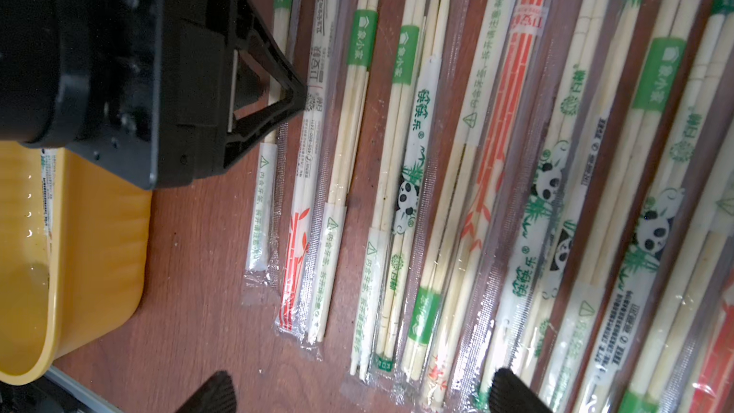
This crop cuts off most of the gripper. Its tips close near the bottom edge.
Input: would 10 inches of forward travel leave the gripper short of the yellow tray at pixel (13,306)
Return a boolean.
Output: false
Input: How far do I shift left or right to line up with the yellow tray? Report lengths in inches. Reply in plain English.
Output: It's 11 inches left.
